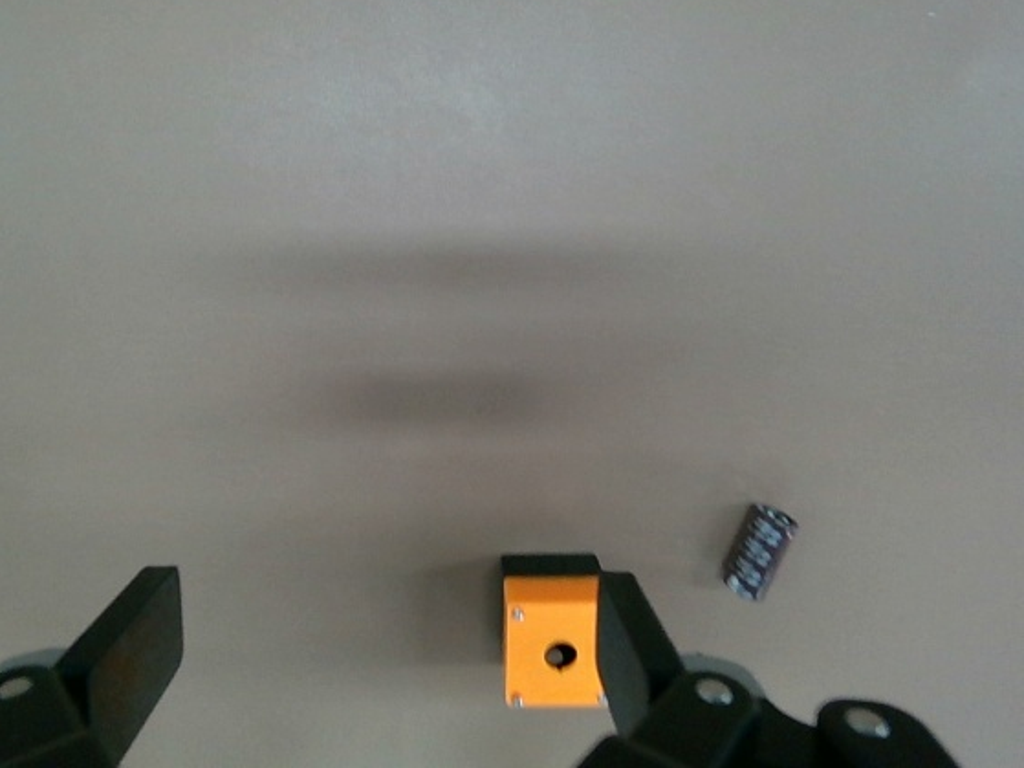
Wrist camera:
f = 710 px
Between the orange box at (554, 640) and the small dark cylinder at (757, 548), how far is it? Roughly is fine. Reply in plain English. The estimated distance from the orange box to the small dark cylinder is 16cm.
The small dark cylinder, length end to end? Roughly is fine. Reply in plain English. Measured along its longest side, the small dark cylinder is about 7cm.
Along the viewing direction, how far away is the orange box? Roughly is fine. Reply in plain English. The orange box sits 47cm from the camera.
